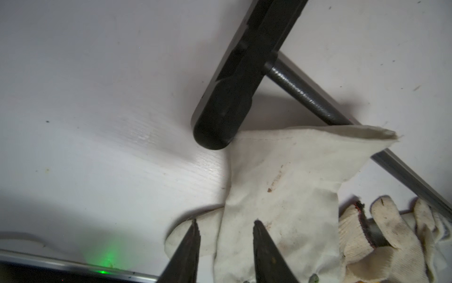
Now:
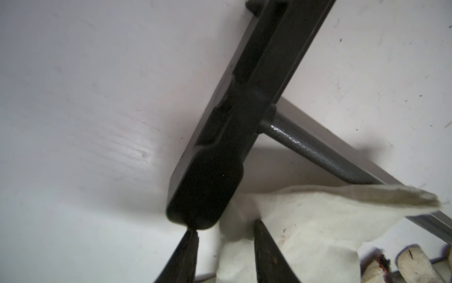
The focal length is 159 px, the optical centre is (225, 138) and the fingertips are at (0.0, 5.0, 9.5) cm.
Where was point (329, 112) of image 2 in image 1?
[318, 69]
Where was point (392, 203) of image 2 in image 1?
[363, 138]
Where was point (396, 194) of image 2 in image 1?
[367, 133]
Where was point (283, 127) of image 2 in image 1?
[282, 71]
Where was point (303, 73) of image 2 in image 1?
[298, 35]
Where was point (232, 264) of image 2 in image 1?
[240, 189]
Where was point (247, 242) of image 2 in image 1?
[252, 175]
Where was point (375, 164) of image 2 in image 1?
[354, 118]
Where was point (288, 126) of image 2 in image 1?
[286, 70]
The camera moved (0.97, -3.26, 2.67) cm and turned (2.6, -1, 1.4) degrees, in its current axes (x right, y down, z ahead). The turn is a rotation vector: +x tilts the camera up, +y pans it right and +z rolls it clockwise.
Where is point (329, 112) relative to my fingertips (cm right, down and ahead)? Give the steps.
Same point in image 1: (318, 69)
Lens distortion: small, but non-square pixels can throw off triangulation
Estimated depth ≈ 10.3 cm
Right of the camera = (x - centre x) · depth / focal length = (329 - 225) · 10.3 / 159 = 6.7 cm
Down from the camera = (y - centre y) · depth / focal length = (112 - 138) · 10.3 / 159 = -1.7 cm
Offset = (right, down, depth) - fingertips = (6.7, -1.7, 10.3) - (0.0, 5.0, 9.5) = (6.7, -6.7, 0.8) cm
If I closed now, would that point be between the fingertips? no
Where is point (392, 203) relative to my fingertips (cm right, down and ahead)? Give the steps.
Same point in image 1: (363, 138)
Lens distortion: small
Without the rotation = (363, 138) rotated by (-2.6, 1, -1.4) degrees = (368, 142)
Shift in y = 142 - 203 = -61 px
Pixels from centre = 142 - 138 = 4 px
Depth = (focal length · move down - pixels from centre · move ahead) / shift = (159 · (-3.26) - 4 · 2.67) / (-61) = (-518.34 - 10.68) / (-61) = -529.02 / (-61) = 8.7 cm
Right of the camera ≈ 9.2 cm
Down from the camera ≈ 3.3 cm
Offset = (right, down, depth) - fingertips = (9.2, 3.3, 8.7) - (0.0, 5.0, 9.5) = (9.2, -1.7, -0.8) cm
If I closed now, would that point be between the fingertips? no
